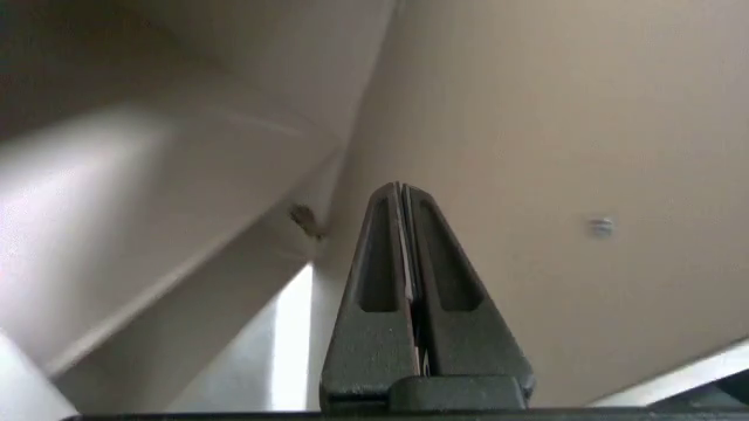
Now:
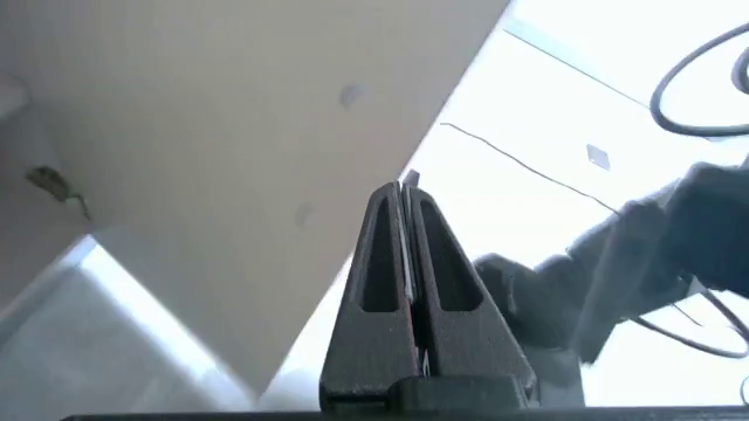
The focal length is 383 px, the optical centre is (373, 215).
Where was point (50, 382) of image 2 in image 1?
[251, 395]
